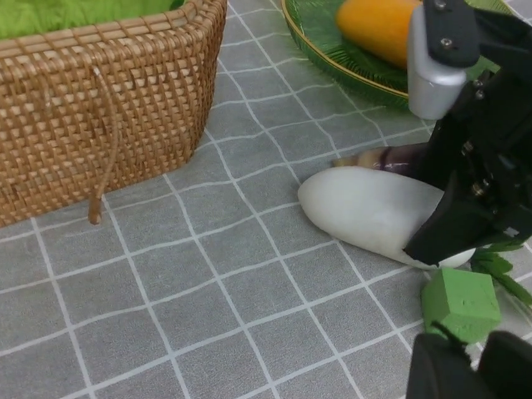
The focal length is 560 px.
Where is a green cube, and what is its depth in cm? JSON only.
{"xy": [459, 303], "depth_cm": 34.7}
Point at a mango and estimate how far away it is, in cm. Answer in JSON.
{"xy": [375, 22], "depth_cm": 49.3}
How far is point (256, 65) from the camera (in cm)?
53.5
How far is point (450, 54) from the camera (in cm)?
27.0
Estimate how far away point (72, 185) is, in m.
0.380
